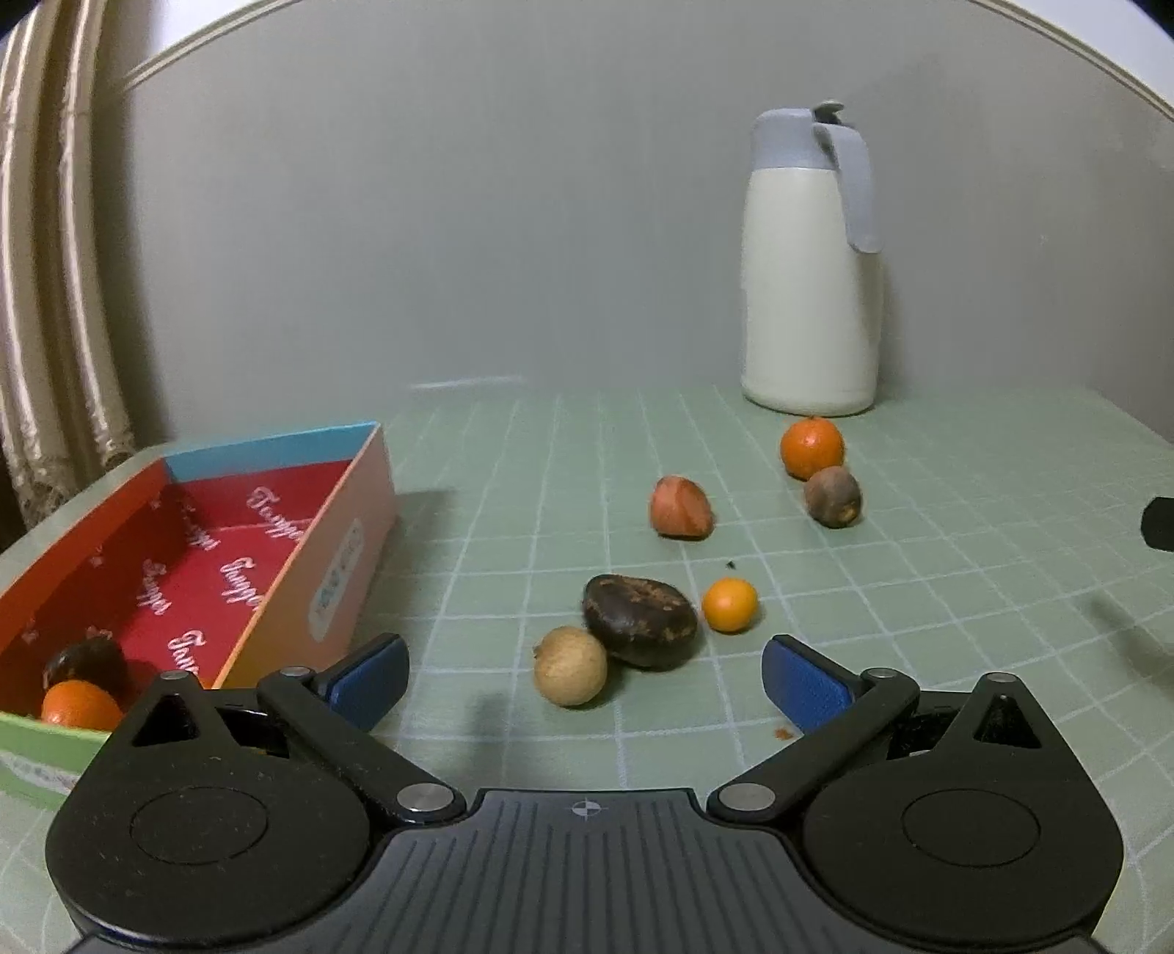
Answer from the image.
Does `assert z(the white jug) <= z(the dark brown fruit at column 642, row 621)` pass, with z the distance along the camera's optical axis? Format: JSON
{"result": "no"}
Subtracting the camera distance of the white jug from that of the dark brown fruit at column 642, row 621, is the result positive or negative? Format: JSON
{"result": "negative"}
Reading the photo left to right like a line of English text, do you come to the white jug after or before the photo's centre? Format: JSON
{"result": "after"}
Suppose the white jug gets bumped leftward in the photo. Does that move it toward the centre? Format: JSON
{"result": "yes"}
